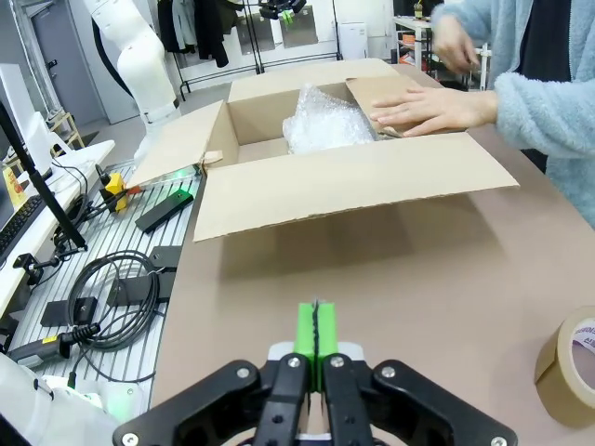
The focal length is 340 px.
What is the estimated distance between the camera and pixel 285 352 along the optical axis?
0.118 m

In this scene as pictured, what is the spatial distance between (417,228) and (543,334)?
208 mm

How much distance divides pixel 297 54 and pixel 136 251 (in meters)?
3.955

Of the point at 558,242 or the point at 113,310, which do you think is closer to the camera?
the point at 558,242

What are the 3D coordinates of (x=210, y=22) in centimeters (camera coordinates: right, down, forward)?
(-98.4, -235.4, 315.6)

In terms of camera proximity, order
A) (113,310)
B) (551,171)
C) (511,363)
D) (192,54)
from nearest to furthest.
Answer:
(511,363), (551,171), (113,310), (192,54)

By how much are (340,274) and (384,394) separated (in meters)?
0.289

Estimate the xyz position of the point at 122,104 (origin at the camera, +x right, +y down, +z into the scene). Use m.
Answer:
(-2.374, -1.709, 3.840)

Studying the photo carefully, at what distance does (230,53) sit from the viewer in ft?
12.180

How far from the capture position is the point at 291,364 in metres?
0.102

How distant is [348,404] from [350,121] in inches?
19.02

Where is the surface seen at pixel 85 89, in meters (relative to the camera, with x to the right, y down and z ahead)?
(-3.019, -2.013, 3.755)

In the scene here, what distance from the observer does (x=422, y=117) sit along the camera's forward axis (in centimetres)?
40.3

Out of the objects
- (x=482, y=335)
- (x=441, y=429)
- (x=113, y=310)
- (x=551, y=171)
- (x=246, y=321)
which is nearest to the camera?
(x=441, y=429)

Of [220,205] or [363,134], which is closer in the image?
[220,205]

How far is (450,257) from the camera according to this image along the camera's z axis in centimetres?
36.7

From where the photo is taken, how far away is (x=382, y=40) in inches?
148.00

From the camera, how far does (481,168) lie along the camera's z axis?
0.325 m

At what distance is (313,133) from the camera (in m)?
0.493

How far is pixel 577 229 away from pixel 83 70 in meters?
5.145

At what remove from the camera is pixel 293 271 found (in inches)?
15.34

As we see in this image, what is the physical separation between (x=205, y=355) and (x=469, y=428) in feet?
0.988

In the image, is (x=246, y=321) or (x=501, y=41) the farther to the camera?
(x=501, y=41)
